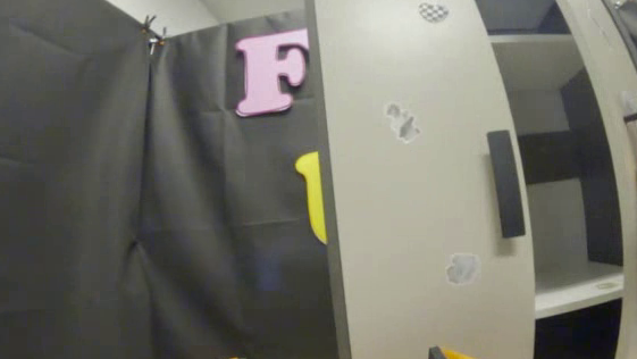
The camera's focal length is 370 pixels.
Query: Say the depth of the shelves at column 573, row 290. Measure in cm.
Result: Close to 48.1 cm.
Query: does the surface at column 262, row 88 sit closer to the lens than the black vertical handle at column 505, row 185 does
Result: no
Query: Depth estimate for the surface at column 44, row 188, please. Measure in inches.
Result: About 29.3 in from the camera.
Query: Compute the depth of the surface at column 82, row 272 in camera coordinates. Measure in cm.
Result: Its depth is about 82.1 cm.
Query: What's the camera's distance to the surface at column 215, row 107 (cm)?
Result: That's 121.9 cm.
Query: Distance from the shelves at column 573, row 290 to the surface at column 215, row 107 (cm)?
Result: About 119.7 cm.
